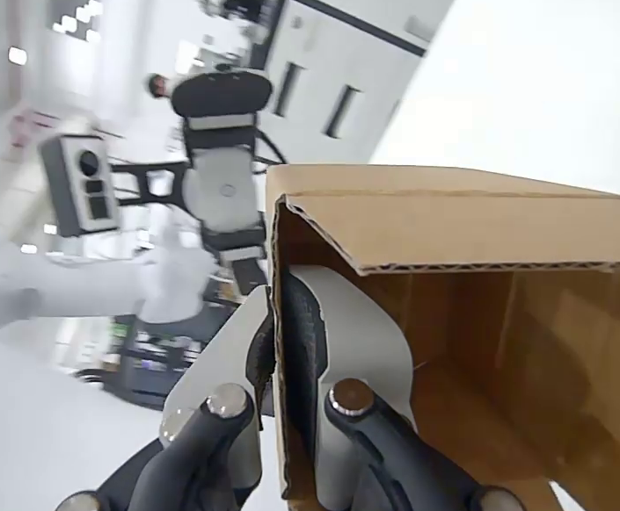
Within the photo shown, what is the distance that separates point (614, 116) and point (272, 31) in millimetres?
721

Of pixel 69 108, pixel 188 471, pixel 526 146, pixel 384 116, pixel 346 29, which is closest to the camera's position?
pixel 188 471

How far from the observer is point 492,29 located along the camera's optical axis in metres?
0.526

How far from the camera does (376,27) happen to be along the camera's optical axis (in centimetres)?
86.6

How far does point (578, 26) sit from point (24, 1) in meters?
7.278

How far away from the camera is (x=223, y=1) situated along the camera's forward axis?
6.215ft

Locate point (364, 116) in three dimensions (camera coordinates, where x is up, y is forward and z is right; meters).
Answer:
(0.316, 0.993, 0.118)

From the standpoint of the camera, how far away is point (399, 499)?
2.58 inches

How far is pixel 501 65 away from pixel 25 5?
23.570 ft

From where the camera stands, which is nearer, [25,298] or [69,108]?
[25,298]

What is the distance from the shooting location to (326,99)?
3.184 feet

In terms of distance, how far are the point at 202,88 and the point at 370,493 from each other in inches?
9.88

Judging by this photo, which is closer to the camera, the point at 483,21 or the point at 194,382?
the point at 194,382

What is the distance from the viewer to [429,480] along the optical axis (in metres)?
0.066

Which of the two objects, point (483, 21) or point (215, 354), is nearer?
point (215, 354)

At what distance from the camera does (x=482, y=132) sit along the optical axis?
0.491 metres

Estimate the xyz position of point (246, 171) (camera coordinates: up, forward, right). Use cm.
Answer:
(5.9, 31.1, -4.8)

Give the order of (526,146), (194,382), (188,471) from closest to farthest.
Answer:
(188,471), (194,382), (526,146)

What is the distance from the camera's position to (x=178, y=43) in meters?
5.826

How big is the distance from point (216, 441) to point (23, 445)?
36.3cm

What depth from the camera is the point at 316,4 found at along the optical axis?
845 mm

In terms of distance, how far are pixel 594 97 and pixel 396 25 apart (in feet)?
1.986

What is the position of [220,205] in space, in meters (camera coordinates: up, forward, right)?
(0.035, 0.308, -0.066)
